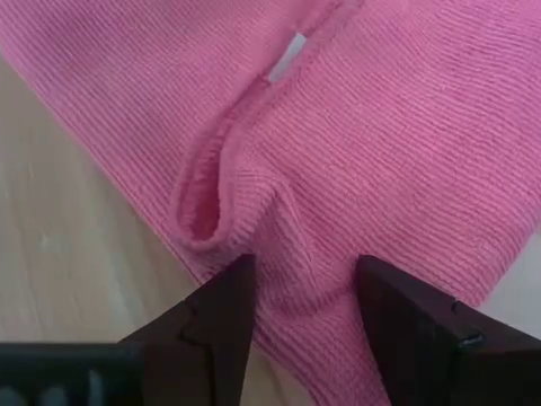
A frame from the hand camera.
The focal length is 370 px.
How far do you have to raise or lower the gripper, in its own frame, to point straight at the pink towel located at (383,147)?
up by 32mm
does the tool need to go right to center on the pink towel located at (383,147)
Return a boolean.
true
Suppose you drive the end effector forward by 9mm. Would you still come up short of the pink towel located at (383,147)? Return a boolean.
true
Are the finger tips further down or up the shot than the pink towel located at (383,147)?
down
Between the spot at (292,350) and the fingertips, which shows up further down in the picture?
the spot at (292,350)
